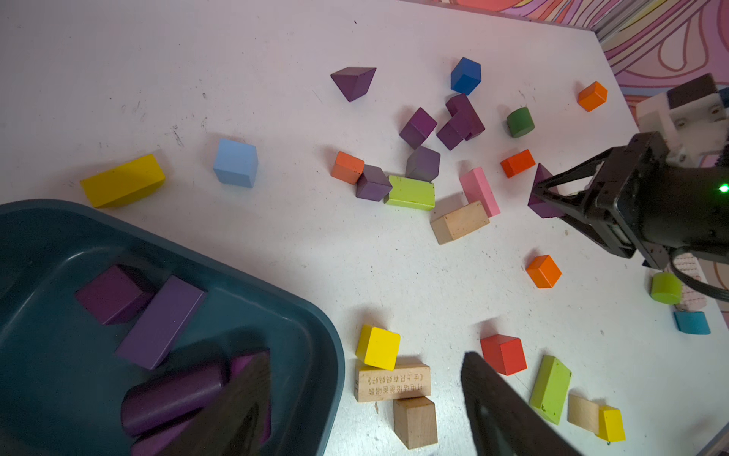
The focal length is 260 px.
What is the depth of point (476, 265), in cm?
31.8
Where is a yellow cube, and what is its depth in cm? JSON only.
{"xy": [378, 347], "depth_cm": 22.8}
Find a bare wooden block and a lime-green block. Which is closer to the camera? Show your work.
Bare wooden block: at (392, 381), depth ≈ 24.0 cm
Lime-green block: at (410, 192), depth ≈ 29.6 cm
Compare the depths: 24.0 < 29.6
Answer: bare wooden block
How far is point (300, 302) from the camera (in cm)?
18.4
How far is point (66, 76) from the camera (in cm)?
23.1
